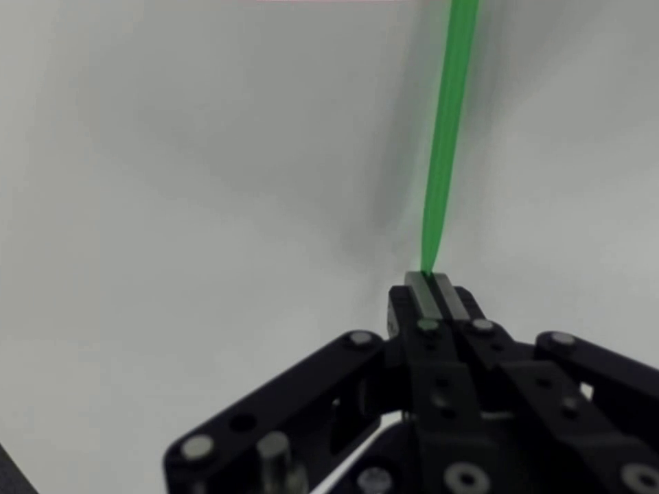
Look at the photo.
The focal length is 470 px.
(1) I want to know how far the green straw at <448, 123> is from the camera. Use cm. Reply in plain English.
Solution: It's 15.2 centimetres away.
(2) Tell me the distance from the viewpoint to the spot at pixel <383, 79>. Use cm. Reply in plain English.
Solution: 15.5 centimetres from the camera.
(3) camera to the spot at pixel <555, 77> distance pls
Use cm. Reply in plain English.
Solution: I'd say 14.9 centimetres.
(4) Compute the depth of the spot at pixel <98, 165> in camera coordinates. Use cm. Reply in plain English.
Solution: 17.8 centimetres or so.
